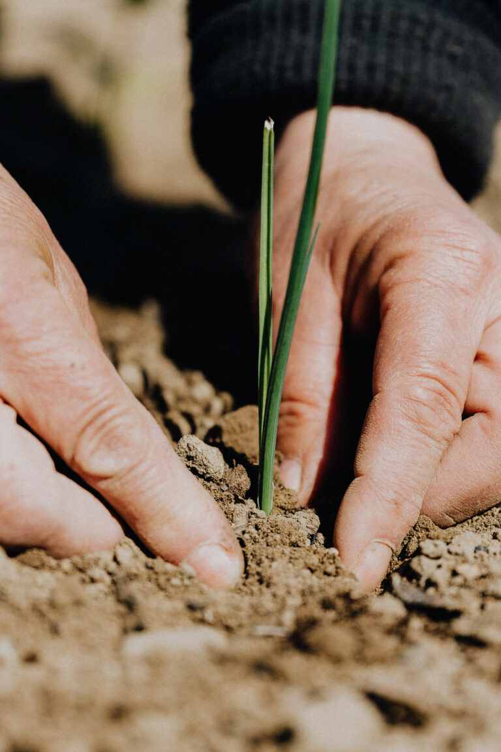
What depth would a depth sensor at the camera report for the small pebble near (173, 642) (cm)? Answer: The photo places the small pebble near (173, 642) at a depth of 17.0 centimetres.
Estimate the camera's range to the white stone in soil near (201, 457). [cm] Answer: From the lens, the white stone in soil near (201, 457) is about 23.9 centimetres away.
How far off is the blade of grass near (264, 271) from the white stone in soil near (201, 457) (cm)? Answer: Measured point to point, the white stone in soil near (201, 457) and the blade of grass near (264, 271) are 5.7 centimetres apart.
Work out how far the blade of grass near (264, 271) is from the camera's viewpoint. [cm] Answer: The blade of grass near (264, 271) lies at roughly 21.9 centimetres from the camera.
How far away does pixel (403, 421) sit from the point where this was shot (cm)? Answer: By my estimate, pixel (403, 421) is 23.2 centimetres from the camera.
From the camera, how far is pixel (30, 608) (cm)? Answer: In camera coordinates, pixel (30, 608) has a depth of 18.1 centimetres.
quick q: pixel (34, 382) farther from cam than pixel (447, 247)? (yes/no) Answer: No.
